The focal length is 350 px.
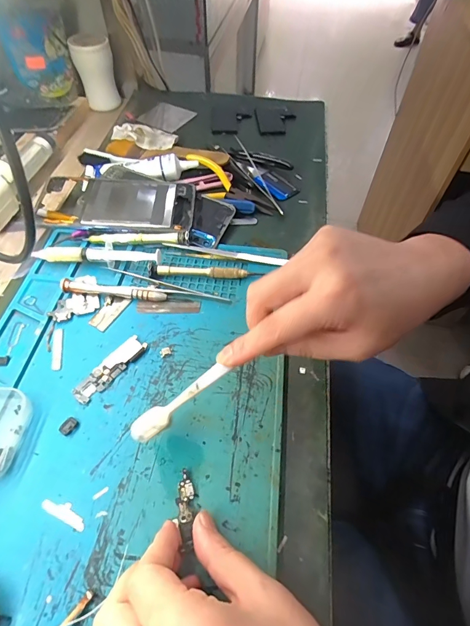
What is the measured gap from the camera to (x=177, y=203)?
38.9cm

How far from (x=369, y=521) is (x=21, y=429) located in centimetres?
38.6

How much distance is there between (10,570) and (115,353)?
14.8cm

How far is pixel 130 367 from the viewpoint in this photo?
29.0 cm

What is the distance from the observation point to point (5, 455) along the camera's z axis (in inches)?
9.63

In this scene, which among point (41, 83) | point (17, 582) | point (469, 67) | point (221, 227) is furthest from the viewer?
point (469, 67)

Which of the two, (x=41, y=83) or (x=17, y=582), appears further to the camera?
(x=41, y=83)

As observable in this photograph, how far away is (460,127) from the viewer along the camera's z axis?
73.3 centimetres

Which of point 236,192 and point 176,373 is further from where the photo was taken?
point 236,192

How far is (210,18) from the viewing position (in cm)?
110.8

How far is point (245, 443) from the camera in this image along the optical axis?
255mm

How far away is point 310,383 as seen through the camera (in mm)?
282

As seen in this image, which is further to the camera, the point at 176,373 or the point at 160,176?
the point at 160,176

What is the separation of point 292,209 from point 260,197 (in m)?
0.04

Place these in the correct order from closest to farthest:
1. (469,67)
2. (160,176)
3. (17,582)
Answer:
(17,582), (160,176), (469,67)

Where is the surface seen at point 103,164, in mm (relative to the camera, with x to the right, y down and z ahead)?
(-159, -180, 431)

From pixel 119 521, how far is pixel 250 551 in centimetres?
8.5

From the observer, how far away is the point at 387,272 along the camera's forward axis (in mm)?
202

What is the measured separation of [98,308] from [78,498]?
0.15 meters

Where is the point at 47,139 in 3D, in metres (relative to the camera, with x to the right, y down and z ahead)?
(-0.224, -0.208, 0.426)

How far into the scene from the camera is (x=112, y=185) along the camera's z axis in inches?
15.39

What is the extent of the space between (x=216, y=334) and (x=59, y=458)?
0.484 feet

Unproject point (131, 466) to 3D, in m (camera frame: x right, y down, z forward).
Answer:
(-0.072, 0.107, 0.247)
